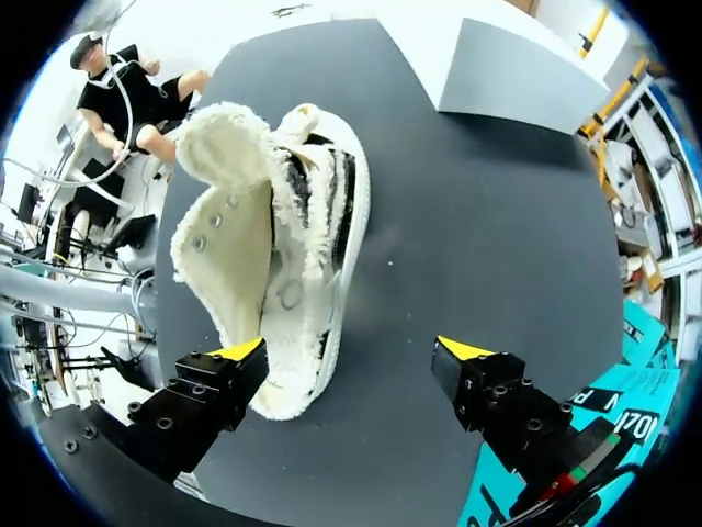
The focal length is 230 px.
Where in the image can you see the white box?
(516, 71)

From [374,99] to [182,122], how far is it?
1.72 meters

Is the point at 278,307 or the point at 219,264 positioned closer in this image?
the point at 219,264

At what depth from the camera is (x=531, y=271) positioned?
0.615 feet

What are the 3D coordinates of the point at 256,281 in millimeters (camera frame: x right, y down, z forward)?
(-78, 17, 176)

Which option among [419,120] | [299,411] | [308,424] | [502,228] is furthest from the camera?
[419,120]

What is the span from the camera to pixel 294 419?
0.18 metres

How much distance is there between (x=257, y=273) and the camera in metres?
0.18

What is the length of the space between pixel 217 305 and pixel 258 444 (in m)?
0.17

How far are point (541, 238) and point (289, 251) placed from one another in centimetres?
26.3

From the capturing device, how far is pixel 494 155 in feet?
0.70

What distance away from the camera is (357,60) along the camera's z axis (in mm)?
261

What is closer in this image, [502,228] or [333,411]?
[333,411]

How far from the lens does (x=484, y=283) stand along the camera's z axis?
18.9 centimetres

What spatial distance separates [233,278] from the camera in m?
0.15

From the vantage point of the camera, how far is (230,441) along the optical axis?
0.565ft

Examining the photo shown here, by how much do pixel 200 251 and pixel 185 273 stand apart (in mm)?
17

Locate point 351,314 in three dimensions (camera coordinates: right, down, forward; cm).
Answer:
(-0.1, 4.5, 19.2)

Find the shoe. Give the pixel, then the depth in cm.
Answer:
(280, 243), 19.8 cm
